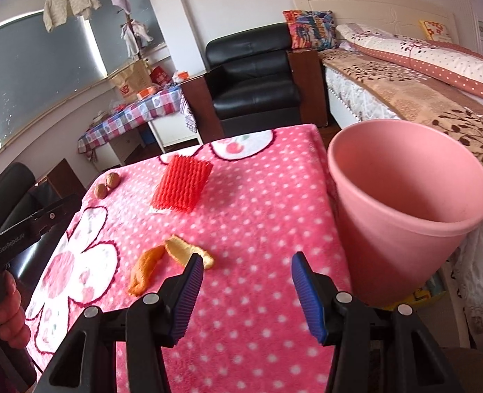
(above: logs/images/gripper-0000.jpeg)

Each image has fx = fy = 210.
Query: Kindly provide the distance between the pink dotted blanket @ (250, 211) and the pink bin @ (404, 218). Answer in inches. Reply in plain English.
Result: I'd say 6.5 in.
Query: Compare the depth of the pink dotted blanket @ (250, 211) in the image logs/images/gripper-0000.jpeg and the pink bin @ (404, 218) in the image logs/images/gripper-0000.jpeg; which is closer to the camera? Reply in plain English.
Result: Looks like the pink bin.
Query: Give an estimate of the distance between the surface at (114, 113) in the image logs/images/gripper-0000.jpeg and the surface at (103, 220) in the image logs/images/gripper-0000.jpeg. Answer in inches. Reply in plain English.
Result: Roughly 71.0 in.
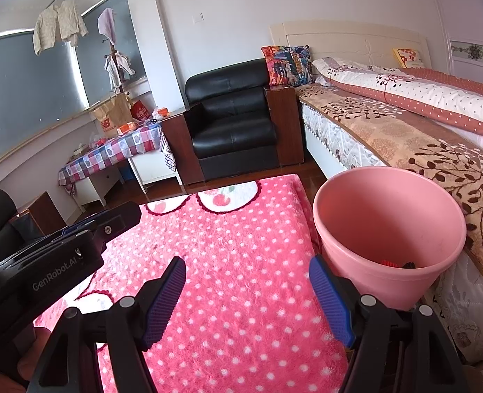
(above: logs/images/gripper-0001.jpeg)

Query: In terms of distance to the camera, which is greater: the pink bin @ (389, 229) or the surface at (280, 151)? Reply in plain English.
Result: The farther one is the surface at (280, 151).
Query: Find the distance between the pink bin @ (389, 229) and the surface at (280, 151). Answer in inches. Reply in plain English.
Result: Roughly 44.7 in in a straight line.
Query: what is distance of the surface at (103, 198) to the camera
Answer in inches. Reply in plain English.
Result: Maybe 68.9 in.
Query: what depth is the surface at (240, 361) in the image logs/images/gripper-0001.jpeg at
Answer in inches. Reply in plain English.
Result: 6.1 in, roughly.
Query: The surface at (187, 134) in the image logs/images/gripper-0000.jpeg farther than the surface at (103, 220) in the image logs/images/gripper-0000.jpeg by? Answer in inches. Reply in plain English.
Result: Approximately 48.9 in.
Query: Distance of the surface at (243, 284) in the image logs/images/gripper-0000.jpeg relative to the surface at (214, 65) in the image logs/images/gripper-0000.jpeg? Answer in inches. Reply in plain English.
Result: About 74.0 in, straight-line.
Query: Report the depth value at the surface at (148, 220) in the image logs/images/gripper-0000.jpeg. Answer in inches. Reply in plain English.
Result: Roughly 11.6 in.
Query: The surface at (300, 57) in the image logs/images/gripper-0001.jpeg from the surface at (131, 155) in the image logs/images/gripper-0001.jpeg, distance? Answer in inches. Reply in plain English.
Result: About 61.0 in.
